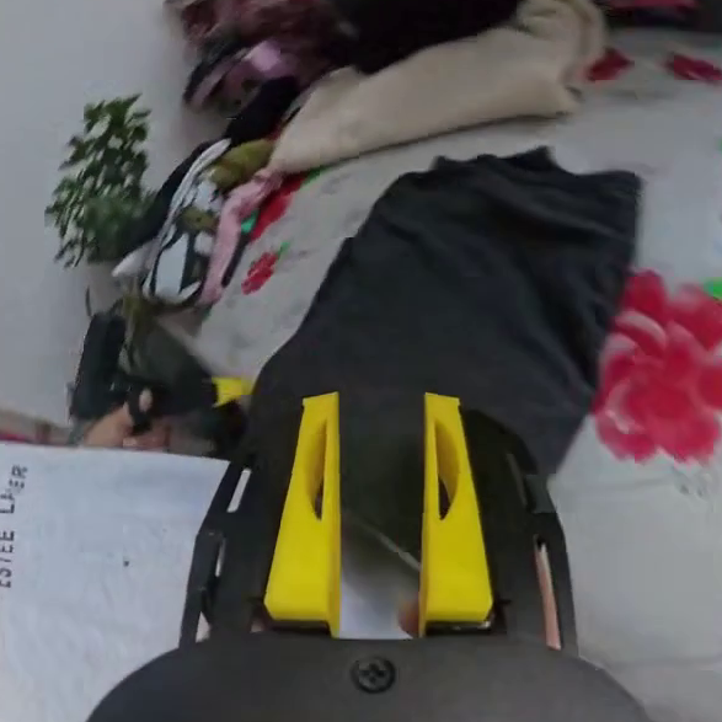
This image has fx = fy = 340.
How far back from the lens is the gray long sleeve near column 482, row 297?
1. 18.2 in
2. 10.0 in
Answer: 2
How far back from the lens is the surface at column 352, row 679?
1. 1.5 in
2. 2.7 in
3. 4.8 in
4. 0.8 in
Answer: 1
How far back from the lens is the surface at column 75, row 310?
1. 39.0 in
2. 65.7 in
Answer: 1
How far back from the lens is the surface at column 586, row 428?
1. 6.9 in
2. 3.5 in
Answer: 1
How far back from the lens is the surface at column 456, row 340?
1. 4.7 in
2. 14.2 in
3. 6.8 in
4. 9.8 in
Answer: 4
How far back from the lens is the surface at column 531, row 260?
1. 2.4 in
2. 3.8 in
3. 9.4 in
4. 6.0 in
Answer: 3
